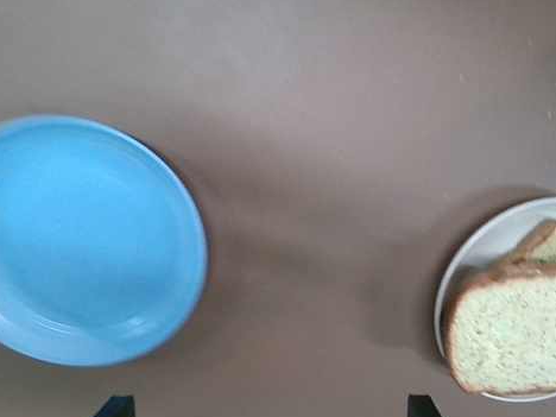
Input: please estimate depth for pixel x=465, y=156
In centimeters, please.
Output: 39.0
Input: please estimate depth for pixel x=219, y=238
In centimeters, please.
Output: 39.3
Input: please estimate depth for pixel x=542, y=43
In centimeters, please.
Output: 37.1
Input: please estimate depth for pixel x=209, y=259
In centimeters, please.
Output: 39.7
